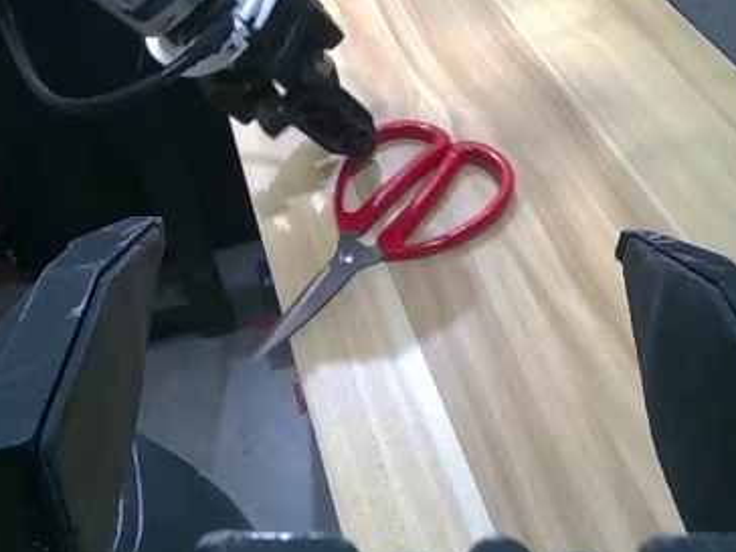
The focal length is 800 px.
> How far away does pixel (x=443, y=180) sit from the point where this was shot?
about 39.8 centimetres
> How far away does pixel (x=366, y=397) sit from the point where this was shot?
about 33.3 centimetres
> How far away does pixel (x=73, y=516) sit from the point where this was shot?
about 8.7 centimetres
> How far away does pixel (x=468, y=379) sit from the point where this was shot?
about 33.6 centimetres
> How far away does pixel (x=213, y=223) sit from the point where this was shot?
about 111.1 centimetres
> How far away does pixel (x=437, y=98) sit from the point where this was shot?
about 45.3 centimetres
